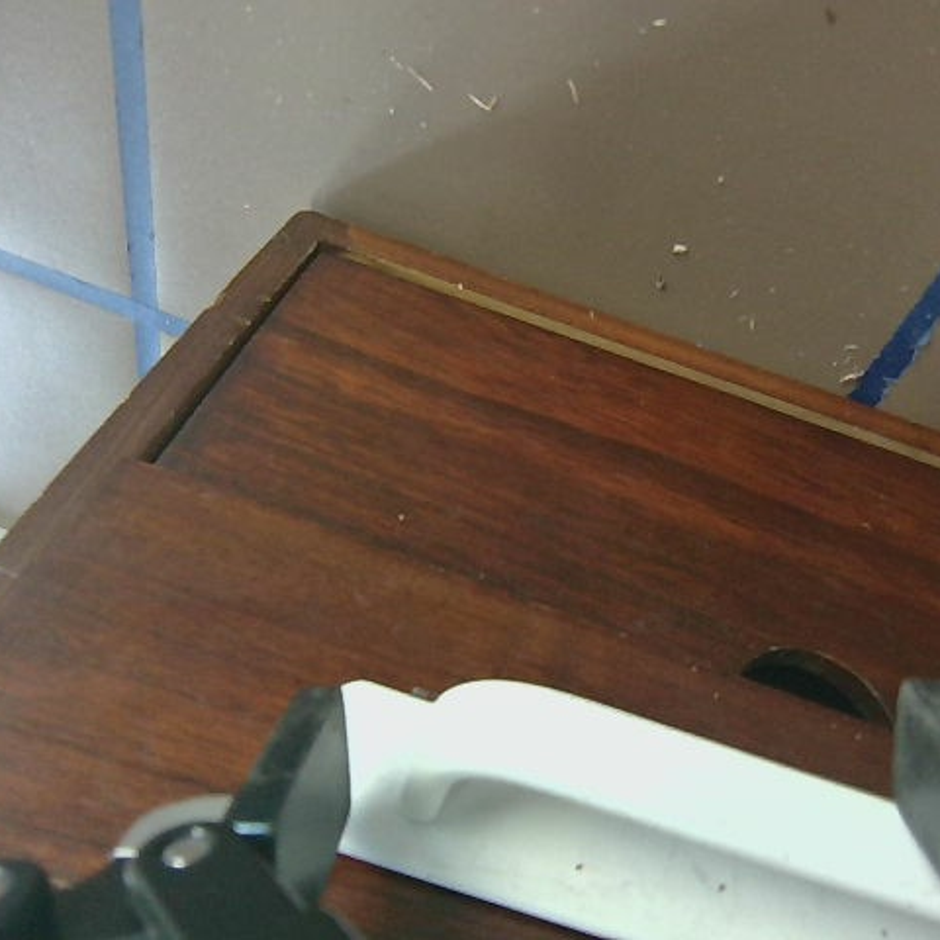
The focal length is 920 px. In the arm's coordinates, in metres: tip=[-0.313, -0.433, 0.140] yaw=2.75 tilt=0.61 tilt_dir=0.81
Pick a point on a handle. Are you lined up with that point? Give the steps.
Handle: pixel (696, 786)
Spot straight below the gripper: (724, 257)
Error right in the picture ≈ 0.016 m, ignoring height (the point only appears left of the landing spot because of the viewpoint)
Error up in the picture ≈ -0.023 m
Picture right, in the arm's axes = (cos(yaw), sin(yaw)) = (cos(2.75), sin(2.75)) = (-0.924, 0.382)
Picture up, in the arm's axes = (-sin(yaw), cos(yaw)) = (-0.382, -0.924)
Move = error right · picture right + error up · picture up = 0.016 · (-0.924, 0.382) + (-0.023) · (-0.382, -0.924) = (-0.006, 0.027) m
Target = tip + move = (-0.313, -0.433) + (-0.006, 0.027) = (-0.319, -0.406) m
Distance to move = √((-0.006)² + 0.027²) = 0.028 m
Lined up (within 0.02 m)? 0.028 ≥ 0.02, so no
